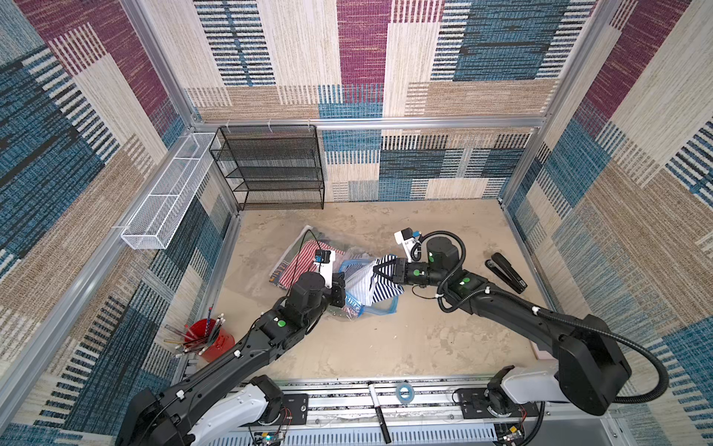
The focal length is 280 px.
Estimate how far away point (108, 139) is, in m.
0.641
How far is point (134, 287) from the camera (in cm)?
71.1
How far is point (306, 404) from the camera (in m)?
0.753
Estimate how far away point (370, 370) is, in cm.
81.3
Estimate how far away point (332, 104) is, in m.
0.923
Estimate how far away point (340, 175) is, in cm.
116.1
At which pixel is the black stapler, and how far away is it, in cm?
(497, 264), 98.9 cm
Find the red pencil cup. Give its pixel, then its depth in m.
(207, 337), 0.803 m
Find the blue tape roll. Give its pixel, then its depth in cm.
(405, 393), 78.4 cm
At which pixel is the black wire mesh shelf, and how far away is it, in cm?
(260, 164), 110.2 cm
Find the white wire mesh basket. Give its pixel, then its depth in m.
(154, 224), 0.717 m
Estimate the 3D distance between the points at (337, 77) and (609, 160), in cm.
78.2
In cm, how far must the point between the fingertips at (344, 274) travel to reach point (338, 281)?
9.9
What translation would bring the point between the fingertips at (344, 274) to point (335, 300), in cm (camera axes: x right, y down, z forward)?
-1.5, 5.1, -8.9
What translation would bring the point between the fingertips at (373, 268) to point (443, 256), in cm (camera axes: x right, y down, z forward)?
14.7, -4.7, -15.0
